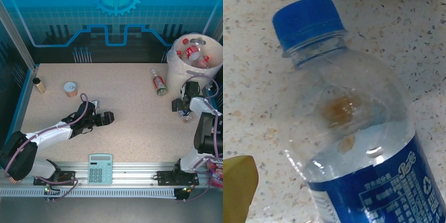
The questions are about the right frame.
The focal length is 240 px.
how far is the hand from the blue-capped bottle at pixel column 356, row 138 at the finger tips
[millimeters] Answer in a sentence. The blue-capped bottle at pixel column 356, row 138 lies roughly 14 mm from the fingertips.
